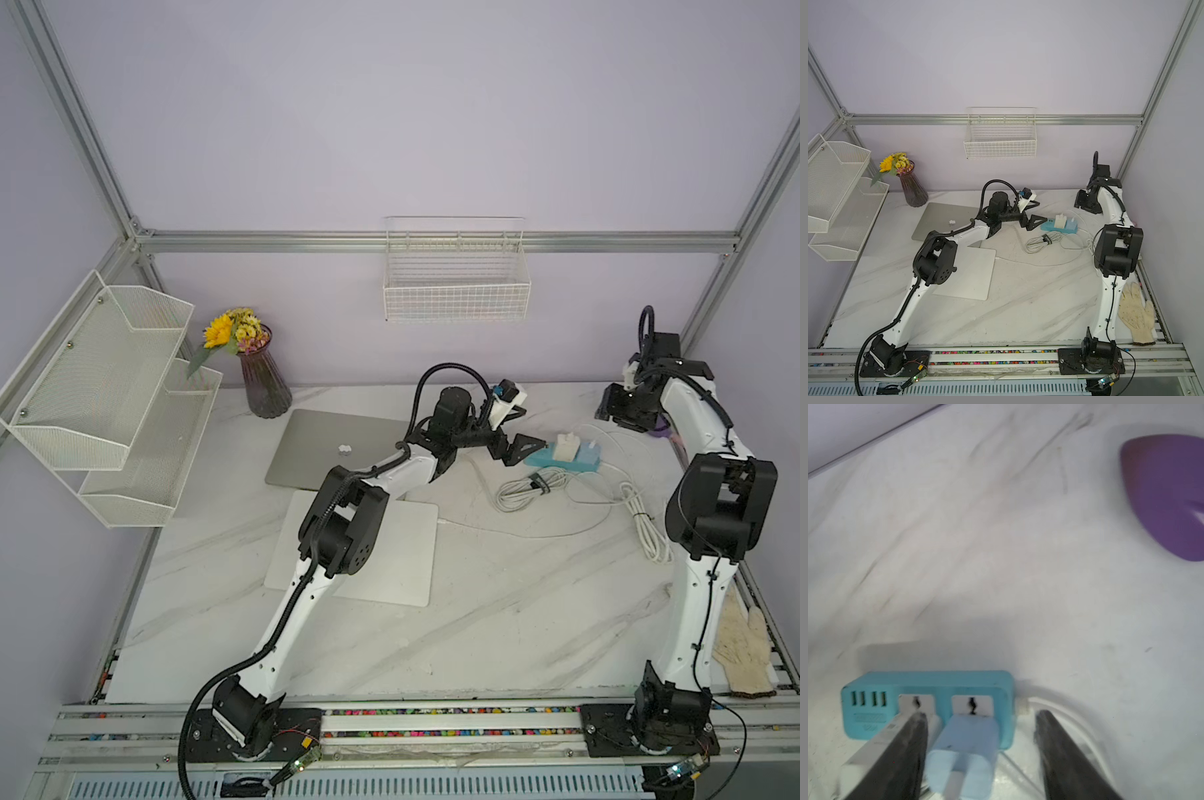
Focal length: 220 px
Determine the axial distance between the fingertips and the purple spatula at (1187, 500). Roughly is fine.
10 cm
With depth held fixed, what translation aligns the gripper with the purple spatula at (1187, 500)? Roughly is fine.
Right by 14 cm and up by 8 cm
